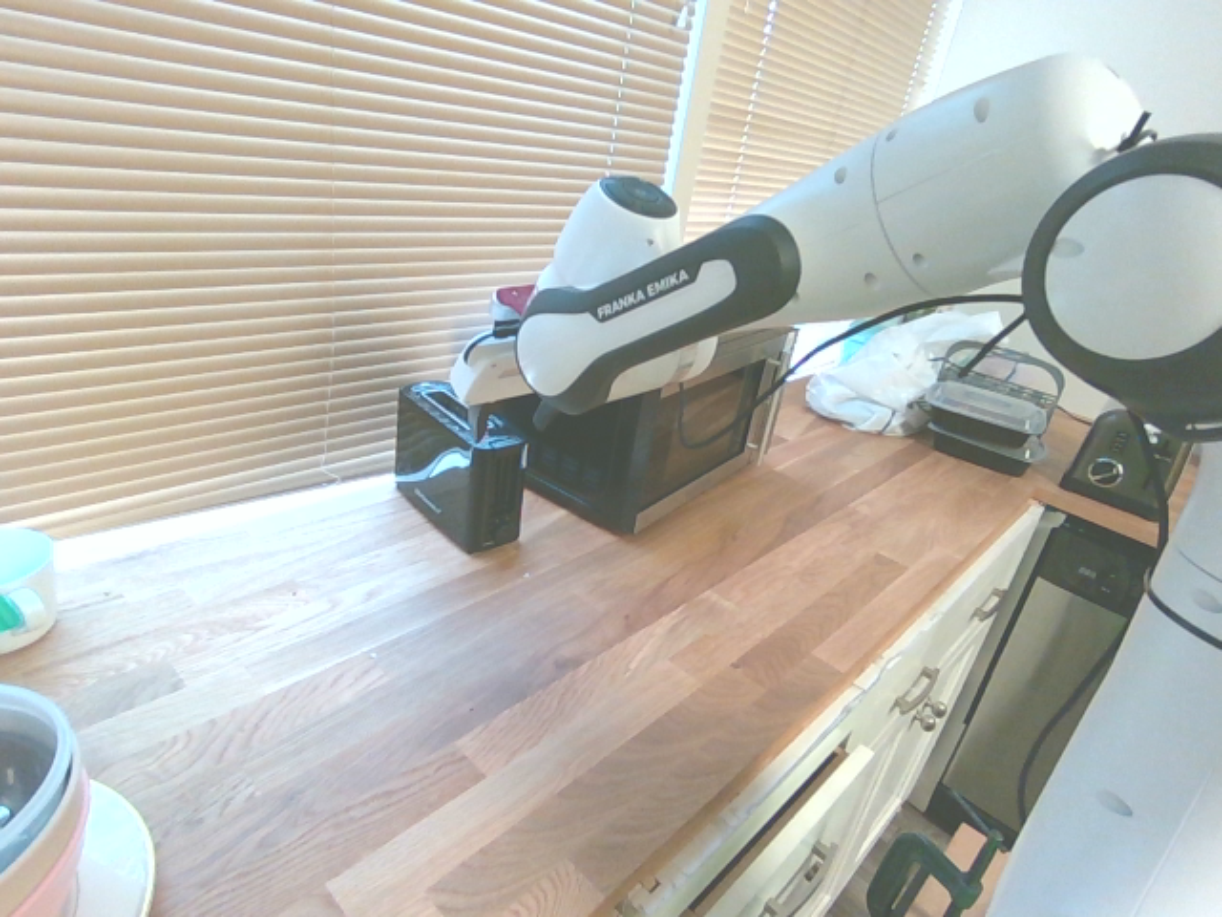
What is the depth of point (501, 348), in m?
0.712
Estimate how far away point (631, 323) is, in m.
0.522
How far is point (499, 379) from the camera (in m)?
0.739
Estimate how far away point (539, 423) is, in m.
0.901
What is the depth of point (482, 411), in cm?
79.9
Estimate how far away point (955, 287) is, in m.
0.434
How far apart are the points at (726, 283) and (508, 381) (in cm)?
33.1
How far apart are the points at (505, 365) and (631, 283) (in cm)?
23.8
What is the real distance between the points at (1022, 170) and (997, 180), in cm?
1.1
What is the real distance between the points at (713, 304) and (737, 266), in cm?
2.9
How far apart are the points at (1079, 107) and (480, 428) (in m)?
0.605
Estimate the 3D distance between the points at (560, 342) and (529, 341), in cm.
3.1
